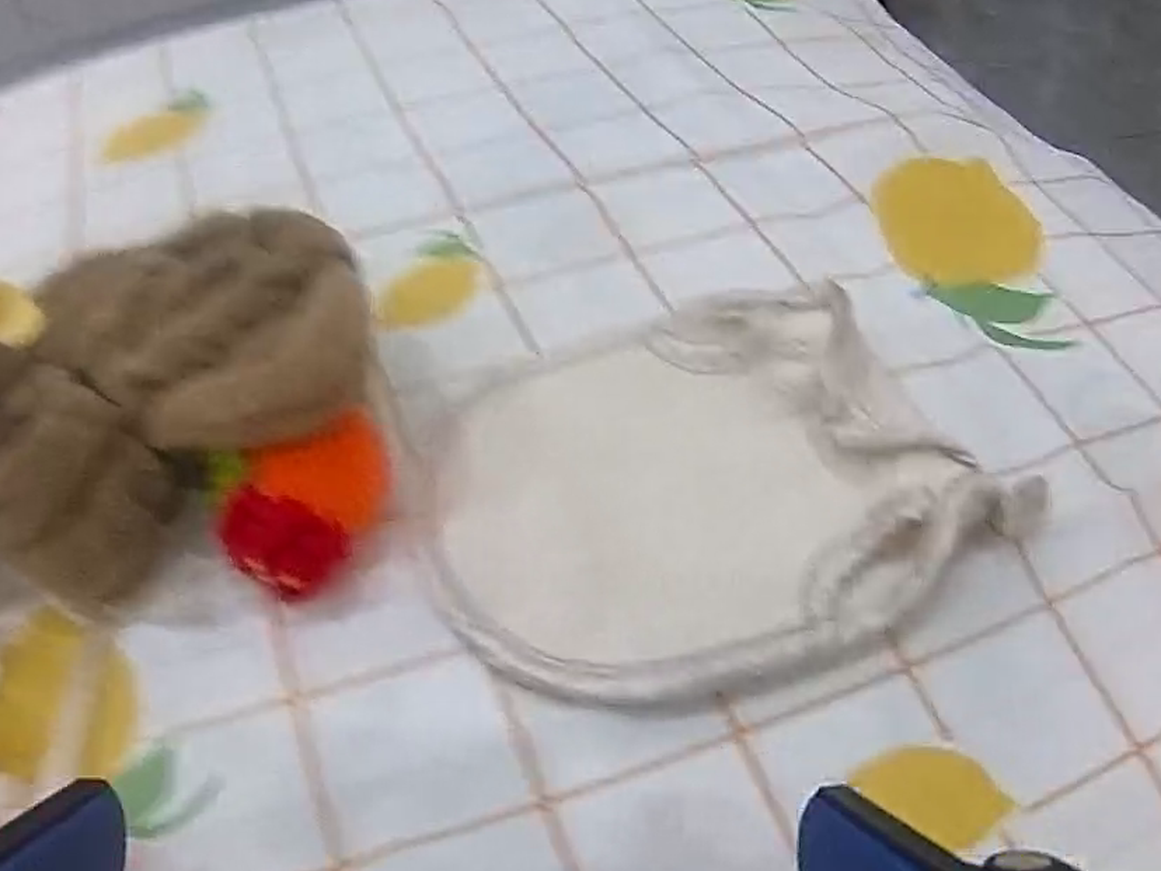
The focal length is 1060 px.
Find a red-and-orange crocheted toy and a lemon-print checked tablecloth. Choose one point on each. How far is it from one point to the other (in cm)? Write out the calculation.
Red-and-orange crocheted toy: pixel (306, 508), depth ≈ 25.2 cm
Lemon-print checked tablecloth: pixel (766, 161), depth ≈ 37.9 cm
Difference across the image ≈ 20.8 cm
Depth difference = 37.9 - 25.2 = 12.7 cm
Straight-line distance = √(difference across the image² + depth difference²) = √(20.8² + 12.7²) = 24.4 cm
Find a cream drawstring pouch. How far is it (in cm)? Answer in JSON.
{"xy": [654, 537], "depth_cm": 26.9}
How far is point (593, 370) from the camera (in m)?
0.308
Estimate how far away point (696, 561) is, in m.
0.262
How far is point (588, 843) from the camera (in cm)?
22.1
